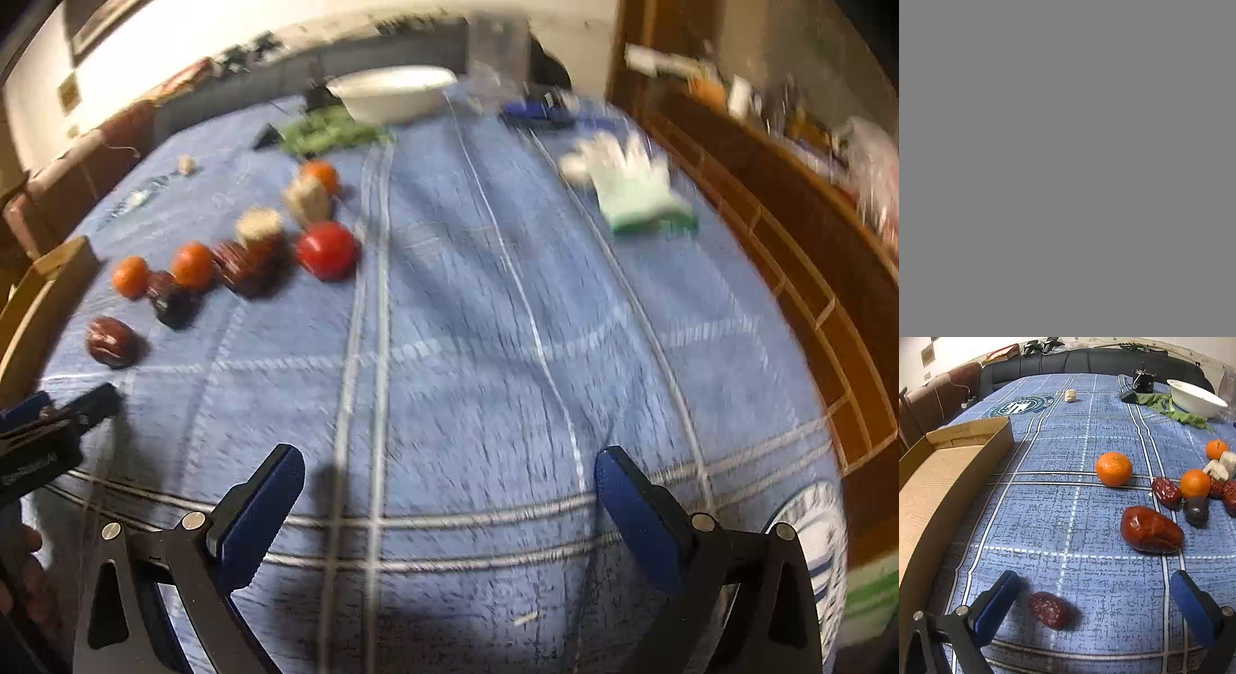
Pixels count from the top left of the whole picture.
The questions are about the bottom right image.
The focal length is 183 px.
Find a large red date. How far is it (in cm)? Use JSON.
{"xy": [1150, 530], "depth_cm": 10.8}
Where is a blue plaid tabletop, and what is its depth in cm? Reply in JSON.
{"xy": [1068, 439], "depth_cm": 20.9}
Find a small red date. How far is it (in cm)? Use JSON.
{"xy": [1050, 610], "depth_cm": 8.9}
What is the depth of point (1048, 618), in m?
0.087
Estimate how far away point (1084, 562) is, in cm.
12.1
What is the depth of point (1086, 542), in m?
0.129
